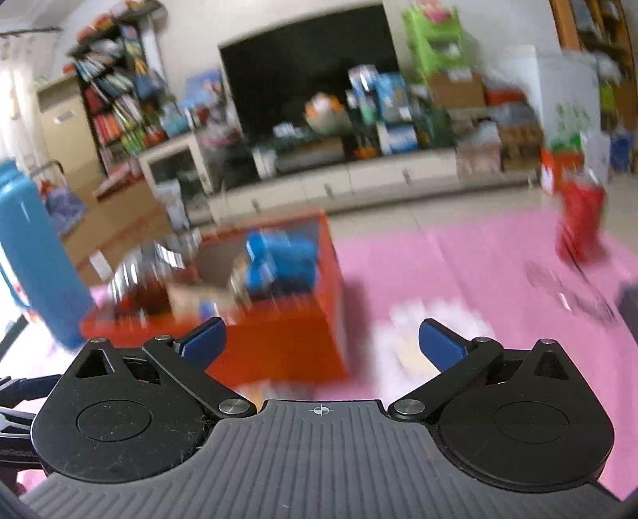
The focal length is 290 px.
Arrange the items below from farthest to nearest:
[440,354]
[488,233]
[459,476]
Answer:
[488,233] → [440,354] → [459,476]

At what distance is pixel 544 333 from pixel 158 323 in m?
0.363

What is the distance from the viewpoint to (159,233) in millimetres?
1505

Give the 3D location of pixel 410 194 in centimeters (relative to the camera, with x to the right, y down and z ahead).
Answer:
(43.5, -28.0, 146.7)

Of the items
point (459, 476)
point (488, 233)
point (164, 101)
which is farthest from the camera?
point (164, 101)

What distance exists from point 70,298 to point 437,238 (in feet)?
2.048

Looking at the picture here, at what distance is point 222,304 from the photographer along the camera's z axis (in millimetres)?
272

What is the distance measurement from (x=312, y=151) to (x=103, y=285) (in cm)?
130.3

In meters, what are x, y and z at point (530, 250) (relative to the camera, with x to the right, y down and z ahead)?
(0.287, 0.001, 0.344)

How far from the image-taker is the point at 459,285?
1.079 feet

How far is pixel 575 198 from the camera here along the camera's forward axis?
260 millimetres

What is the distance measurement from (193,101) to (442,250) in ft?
6.565

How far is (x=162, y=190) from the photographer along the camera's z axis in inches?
63.05

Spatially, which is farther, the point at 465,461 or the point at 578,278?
the point at 578,278

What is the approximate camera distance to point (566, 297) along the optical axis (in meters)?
0.256

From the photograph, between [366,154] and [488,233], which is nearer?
[488,233]

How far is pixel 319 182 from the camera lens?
1490mm

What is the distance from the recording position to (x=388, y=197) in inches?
58.34

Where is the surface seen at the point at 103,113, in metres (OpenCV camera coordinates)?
(-1.729, -1.057, 1.671)

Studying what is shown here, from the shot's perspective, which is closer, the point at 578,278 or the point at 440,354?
the point at 440,354

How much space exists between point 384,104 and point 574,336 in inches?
55.83

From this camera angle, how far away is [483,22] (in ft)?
4.461

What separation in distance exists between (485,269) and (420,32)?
5.330 feet
